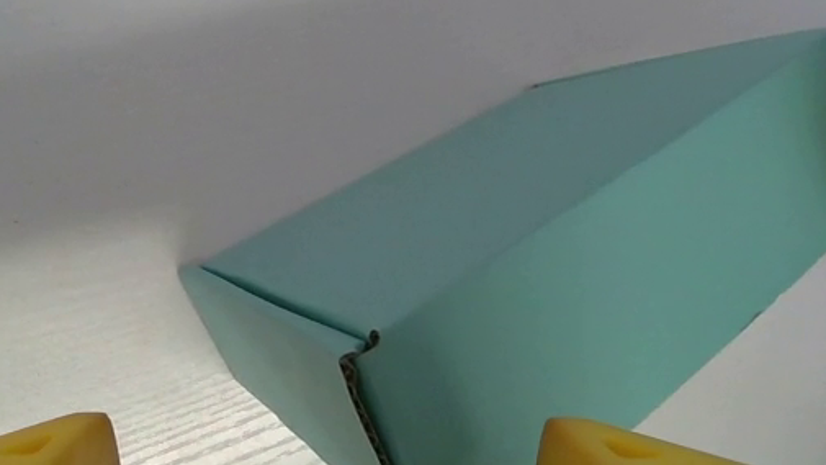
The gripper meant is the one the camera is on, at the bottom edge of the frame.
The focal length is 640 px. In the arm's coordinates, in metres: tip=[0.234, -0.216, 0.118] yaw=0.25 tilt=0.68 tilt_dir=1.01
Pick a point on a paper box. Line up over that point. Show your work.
Paper box: at (578, 290)
Spot straight below the gripper: (158, 327)
Error right in the image ≈ 0.043 m
Error up in the image ≈ 0.020 m
Image right, in the arm's axes = (cos(yaw), sin(yaw)) = (cos(0.25), sin(0.25)) = (0.969, 0.247)
Image up, in the arm's axes = (-sin(yaw), cos(yaw)) = (-0.247, 0.969)
Move = error right × image right + error up × image up = 0.043 × (0.969, 0.247) + 0.020 × (-0.247, 0.969) = (0.037, 0.030) m
Target = tip + move = (0.234, -0.216) + (0.037, 0.030) = (0.271, -0.186) m
Length of the move = √(0.037² + 0.030²) = 0.048 m
Lined up already (within 0.02 m)? 0.048 ≥ 0.02, so no
